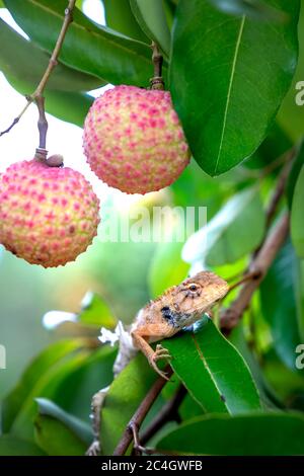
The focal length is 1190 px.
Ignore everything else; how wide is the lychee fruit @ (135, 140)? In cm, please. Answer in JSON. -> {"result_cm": 3.1}
